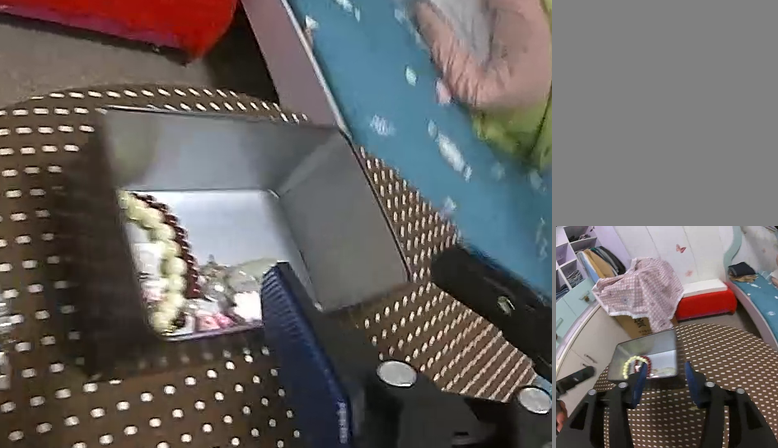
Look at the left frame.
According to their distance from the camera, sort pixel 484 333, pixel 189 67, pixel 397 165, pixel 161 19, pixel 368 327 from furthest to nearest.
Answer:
1. pixel 189 67
2. pixel 161 19
3. pixel 397 165
4. pixel 484 333
5. pixel 368 327

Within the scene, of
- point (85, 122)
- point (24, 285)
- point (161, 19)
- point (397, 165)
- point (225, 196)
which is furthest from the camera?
point (161, 19)

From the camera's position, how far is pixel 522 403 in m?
0.085

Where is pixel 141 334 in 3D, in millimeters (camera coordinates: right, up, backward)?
(-42, -37, -160)

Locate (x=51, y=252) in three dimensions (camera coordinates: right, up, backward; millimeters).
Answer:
(-100, -15, -214)

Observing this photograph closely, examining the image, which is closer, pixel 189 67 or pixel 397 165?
pixel 397 165

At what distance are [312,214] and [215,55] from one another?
138.9cm

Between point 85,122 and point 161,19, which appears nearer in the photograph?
point 85,122

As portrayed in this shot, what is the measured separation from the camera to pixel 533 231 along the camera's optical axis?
1.374 meters

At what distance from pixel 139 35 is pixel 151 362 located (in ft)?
4.211

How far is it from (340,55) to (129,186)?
99.6 cm

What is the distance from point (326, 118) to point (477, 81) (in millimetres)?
636

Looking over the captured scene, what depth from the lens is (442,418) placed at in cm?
8.1

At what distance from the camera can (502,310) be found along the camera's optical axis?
0.185 metres

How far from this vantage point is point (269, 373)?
0.846 feet

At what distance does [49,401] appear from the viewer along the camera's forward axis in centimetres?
18.3

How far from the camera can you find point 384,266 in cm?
25.8

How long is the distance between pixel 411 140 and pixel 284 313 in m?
1.096

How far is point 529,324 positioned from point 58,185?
0.217m

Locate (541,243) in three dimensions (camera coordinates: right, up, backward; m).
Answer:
(0.794, -0.085, -1.367)

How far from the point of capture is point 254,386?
24.7 cm

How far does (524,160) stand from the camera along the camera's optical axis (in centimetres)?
155.4

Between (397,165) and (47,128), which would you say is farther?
(397,165)
